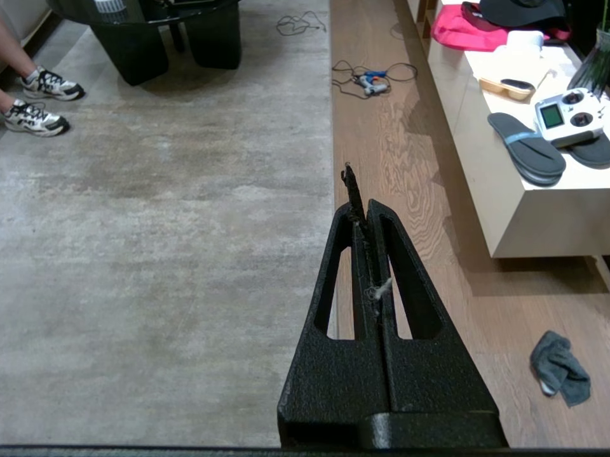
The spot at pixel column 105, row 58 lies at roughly 2241 millimeters from the camera.
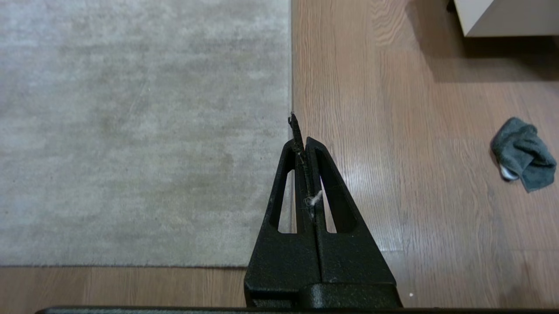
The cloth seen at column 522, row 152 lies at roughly 716 millimeters from the camera.
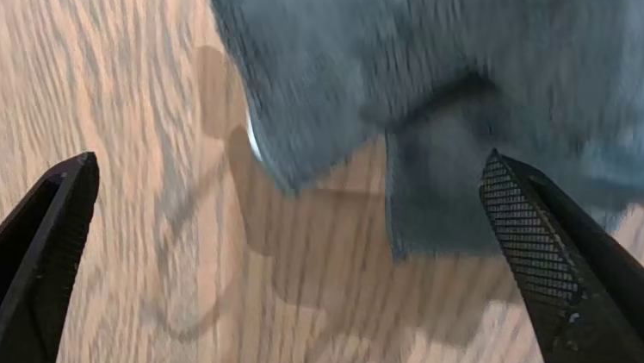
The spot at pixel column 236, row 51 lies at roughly 175 millimeters from the camera.
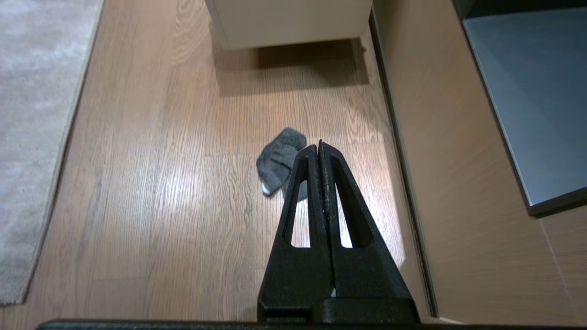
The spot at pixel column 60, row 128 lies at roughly 837 millimeters from the camera.
